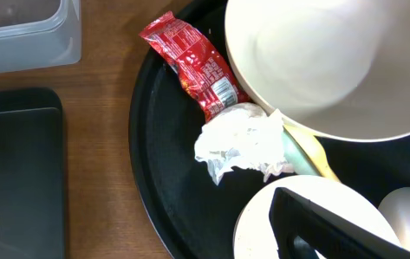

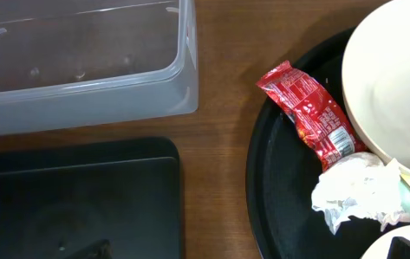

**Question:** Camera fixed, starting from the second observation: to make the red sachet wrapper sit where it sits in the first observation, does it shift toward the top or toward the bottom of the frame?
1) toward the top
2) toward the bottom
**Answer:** 1

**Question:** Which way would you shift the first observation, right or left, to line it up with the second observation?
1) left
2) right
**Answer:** 2

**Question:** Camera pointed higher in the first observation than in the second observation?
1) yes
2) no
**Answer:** 2

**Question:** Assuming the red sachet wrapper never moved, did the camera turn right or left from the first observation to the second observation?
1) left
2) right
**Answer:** 1

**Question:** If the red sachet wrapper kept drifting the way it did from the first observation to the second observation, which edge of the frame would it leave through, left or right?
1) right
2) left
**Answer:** 1

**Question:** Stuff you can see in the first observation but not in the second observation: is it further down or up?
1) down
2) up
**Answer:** 1

